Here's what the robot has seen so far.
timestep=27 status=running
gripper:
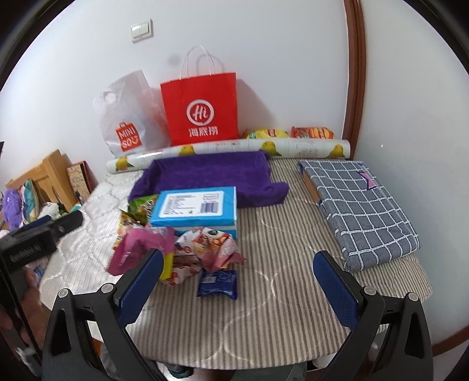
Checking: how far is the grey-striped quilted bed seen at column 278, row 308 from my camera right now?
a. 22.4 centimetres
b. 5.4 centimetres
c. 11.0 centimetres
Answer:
a
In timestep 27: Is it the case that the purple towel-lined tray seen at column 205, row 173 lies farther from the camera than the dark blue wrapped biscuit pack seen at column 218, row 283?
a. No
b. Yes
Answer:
b
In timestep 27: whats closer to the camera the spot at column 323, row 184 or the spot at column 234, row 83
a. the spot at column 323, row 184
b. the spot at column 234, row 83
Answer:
a
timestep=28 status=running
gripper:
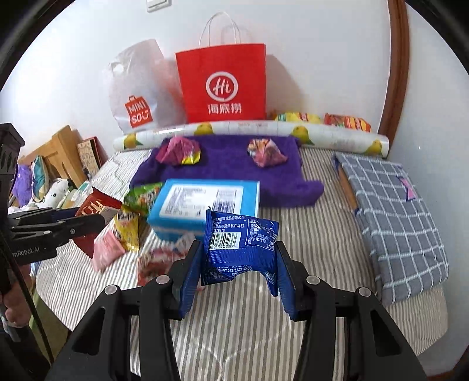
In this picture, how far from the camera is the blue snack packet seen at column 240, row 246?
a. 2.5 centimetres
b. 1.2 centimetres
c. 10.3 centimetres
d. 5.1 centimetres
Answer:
c
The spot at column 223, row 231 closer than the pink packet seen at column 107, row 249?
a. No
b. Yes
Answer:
b
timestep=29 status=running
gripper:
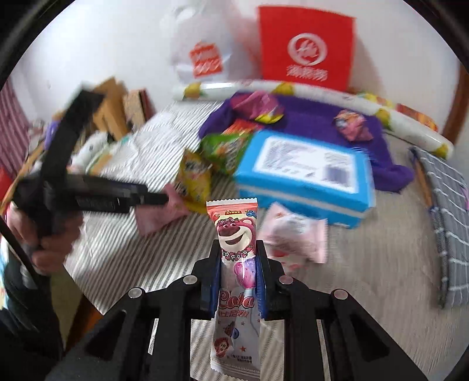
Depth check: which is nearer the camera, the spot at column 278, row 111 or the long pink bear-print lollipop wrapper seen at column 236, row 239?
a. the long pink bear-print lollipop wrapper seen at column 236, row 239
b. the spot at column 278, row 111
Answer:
a
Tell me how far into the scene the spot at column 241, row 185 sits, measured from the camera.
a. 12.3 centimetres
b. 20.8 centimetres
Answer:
b
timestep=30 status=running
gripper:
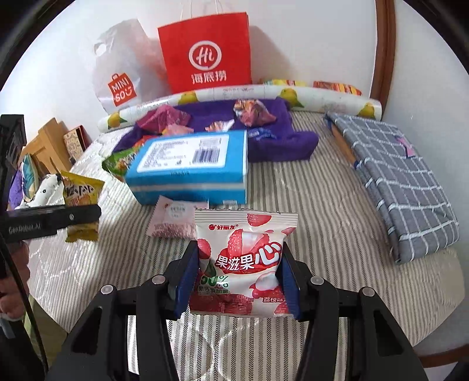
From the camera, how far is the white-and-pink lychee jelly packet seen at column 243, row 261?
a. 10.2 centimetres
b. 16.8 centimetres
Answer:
a
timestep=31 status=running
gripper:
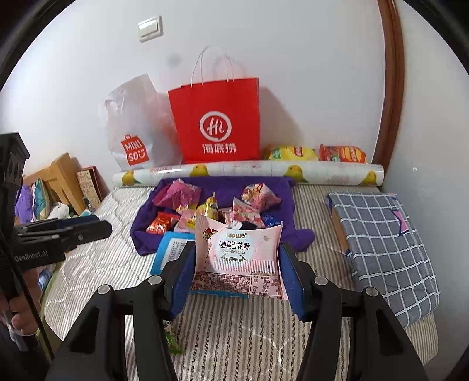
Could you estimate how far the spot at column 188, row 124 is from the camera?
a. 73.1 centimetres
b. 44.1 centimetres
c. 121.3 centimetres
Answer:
b
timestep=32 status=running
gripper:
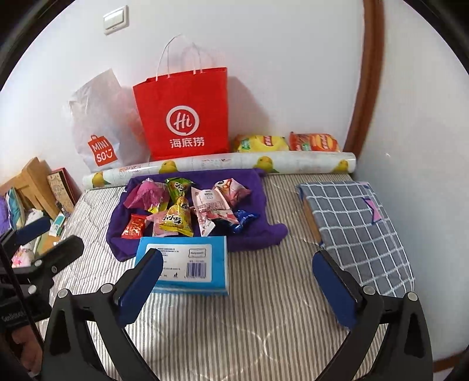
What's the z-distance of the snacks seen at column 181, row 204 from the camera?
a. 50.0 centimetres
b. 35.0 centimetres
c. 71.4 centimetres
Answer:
b
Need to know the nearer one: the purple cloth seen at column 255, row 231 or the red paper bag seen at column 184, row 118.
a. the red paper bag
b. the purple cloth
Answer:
b
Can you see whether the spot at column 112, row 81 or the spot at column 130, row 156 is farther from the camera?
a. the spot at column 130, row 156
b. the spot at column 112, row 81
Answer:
a
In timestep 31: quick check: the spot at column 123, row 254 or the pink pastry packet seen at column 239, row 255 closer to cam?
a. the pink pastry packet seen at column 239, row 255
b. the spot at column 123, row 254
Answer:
a
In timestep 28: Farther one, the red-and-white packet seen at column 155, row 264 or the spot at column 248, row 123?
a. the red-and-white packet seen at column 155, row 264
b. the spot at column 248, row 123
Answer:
b
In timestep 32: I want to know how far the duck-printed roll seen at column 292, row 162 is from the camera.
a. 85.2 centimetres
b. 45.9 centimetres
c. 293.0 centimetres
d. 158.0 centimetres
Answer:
b
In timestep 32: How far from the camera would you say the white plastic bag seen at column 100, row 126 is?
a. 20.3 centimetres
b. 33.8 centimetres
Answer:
b
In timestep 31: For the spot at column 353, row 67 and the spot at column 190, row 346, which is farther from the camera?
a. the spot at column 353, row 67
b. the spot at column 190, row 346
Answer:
a
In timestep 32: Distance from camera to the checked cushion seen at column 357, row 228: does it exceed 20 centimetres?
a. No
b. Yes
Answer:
b
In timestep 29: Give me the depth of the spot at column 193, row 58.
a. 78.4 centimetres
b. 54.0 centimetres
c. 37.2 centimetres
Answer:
c
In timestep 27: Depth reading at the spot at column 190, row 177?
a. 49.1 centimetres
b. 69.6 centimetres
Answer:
a
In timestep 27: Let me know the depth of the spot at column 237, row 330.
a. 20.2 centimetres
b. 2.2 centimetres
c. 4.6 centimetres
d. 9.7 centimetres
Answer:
a
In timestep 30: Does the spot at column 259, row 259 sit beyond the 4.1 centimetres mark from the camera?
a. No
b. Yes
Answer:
b
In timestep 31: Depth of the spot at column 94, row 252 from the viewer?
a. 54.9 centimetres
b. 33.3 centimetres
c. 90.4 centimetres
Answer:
b
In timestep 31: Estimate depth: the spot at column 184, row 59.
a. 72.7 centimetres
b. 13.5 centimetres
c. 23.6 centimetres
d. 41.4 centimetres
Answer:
d
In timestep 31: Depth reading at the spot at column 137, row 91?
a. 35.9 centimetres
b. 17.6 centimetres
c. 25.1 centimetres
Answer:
a
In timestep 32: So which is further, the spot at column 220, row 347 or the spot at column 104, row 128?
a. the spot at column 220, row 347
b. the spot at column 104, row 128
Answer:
b
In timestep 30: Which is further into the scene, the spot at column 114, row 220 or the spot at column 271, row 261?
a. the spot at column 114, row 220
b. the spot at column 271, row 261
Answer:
a
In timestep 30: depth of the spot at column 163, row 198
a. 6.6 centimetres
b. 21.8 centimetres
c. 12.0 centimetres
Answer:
b
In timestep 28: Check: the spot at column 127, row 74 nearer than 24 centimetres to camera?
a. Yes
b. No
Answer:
b
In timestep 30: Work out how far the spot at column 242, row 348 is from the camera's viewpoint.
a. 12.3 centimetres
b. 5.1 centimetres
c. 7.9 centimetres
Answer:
a
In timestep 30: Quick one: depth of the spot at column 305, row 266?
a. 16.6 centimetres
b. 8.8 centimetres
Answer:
b
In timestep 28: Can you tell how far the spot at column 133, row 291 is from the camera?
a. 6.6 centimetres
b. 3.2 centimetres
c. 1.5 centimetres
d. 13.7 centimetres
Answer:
a
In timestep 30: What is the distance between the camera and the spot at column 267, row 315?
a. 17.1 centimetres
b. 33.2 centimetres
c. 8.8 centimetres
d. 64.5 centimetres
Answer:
c
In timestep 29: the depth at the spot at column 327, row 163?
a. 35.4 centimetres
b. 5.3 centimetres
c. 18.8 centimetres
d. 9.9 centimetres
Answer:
c
